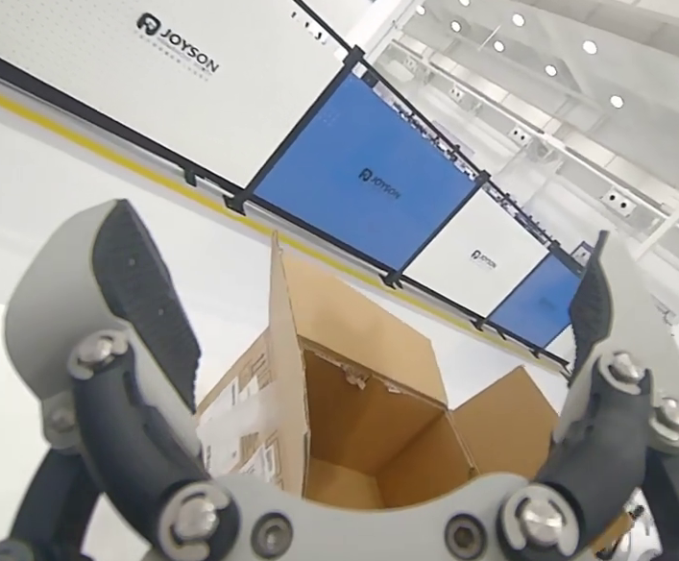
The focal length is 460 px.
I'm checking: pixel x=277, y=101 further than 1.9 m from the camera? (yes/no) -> yes
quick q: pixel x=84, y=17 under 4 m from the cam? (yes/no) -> yes
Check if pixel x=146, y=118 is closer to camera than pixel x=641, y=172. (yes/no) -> yes
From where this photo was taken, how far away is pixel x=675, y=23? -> 7.33 m
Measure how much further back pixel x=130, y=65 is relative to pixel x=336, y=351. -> 1.57 m
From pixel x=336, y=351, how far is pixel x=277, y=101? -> 2.26 m
